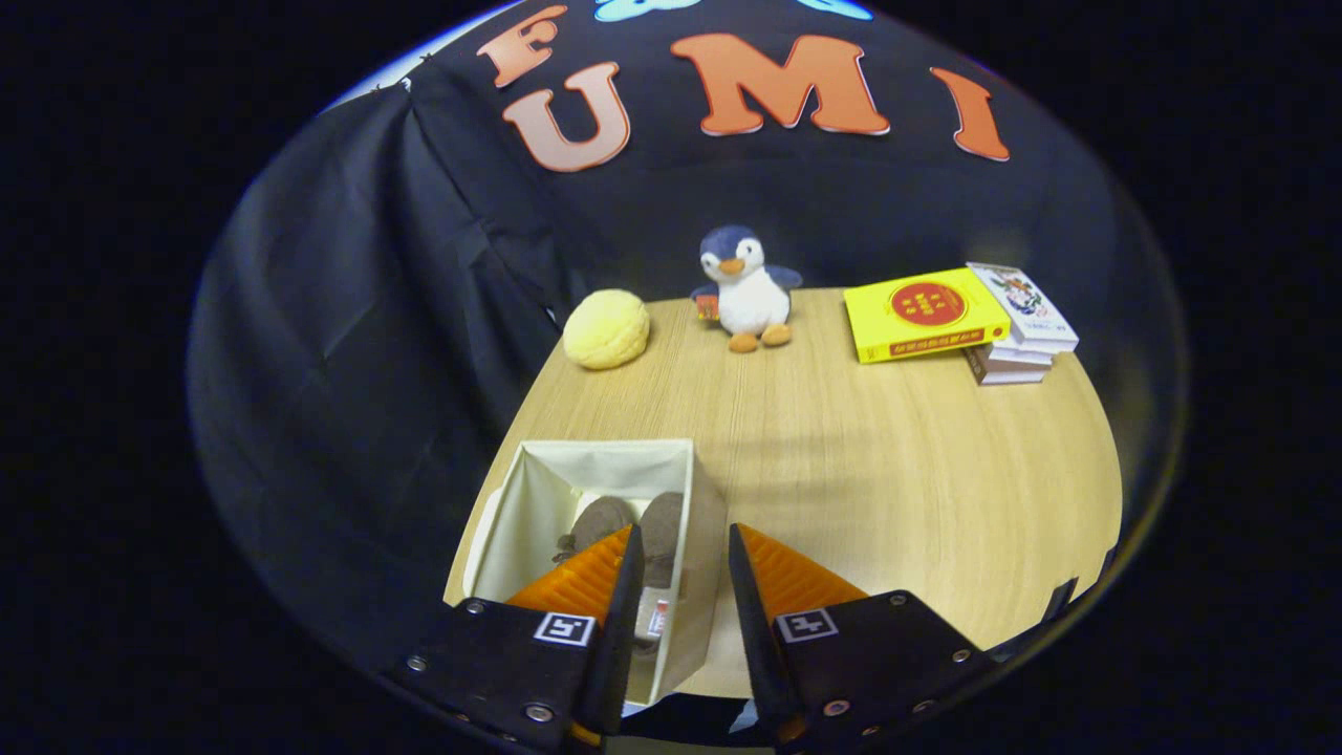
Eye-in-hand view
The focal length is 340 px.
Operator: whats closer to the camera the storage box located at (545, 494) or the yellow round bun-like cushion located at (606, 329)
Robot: The closer one is the storage box.
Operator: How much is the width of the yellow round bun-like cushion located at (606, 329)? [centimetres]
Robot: The yellow round bun-like cushion located at (606, 329): about 15.9 cm.
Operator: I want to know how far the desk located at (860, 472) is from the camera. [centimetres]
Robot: 38.9 cm from the camera.
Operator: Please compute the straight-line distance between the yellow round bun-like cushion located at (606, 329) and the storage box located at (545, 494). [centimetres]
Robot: Around 33.9 cm.
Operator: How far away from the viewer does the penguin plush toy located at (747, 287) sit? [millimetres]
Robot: That's 534 mm.
